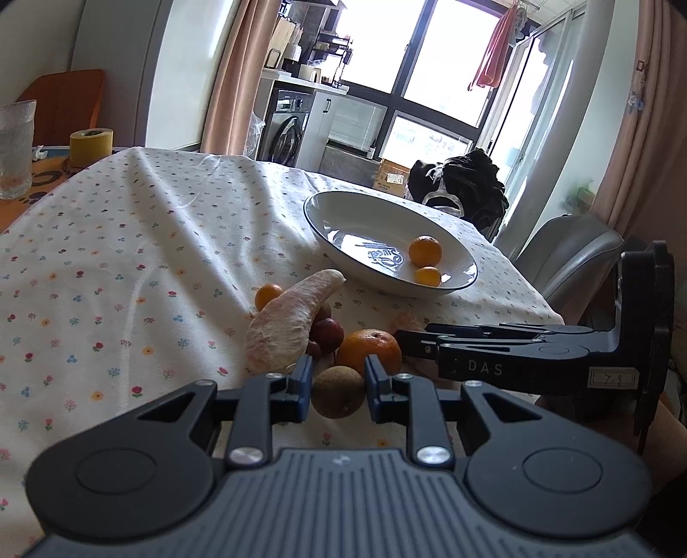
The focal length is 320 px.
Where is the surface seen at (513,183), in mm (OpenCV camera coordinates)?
(921, -546, 1454)

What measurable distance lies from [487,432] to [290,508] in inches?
1.89

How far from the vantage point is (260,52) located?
101.2 centimetres

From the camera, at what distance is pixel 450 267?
1.179 feet

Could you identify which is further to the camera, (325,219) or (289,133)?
(289,133)

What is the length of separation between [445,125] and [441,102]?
221 millimetres

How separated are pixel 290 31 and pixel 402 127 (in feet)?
4.96

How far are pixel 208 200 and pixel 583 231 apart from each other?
1.26 meters

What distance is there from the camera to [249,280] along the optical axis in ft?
0.87

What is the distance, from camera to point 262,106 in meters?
1.43

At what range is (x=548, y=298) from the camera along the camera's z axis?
0.87 metres

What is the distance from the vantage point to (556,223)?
1084mm

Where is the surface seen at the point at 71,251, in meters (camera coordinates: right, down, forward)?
(-0.239, -0.031, 0.208)

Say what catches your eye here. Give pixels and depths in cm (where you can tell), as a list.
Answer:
- small brown fruit (338, 391): 12.6 cm
- long pomelo wedge (292, 326): 18.7 cm
- large orange (371, 350)
- red fruits (325, 333): 21.2 cm

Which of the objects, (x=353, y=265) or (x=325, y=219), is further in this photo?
(x=325, y=219)

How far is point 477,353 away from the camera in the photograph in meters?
0.15

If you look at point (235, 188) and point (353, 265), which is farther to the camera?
point (235, 188)

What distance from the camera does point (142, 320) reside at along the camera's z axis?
19.0cm
